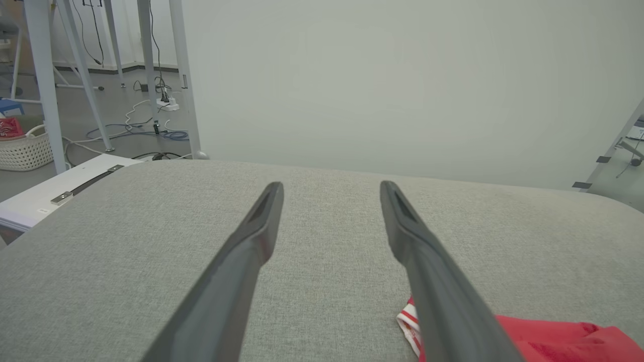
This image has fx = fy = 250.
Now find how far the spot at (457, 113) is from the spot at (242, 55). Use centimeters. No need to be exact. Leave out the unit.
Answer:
56
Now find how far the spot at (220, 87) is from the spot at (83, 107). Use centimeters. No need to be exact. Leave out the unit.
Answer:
177
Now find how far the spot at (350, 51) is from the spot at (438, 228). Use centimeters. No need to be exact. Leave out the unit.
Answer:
44
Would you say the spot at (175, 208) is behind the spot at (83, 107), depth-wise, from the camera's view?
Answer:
No.
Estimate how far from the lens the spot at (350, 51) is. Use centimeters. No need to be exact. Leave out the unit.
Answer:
56
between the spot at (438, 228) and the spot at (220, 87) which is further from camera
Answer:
spot at (220, 87)
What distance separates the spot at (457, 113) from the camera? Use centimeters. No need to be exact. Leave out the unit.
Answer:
63
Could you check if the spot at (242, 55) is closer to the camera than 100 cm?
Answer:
Yes.
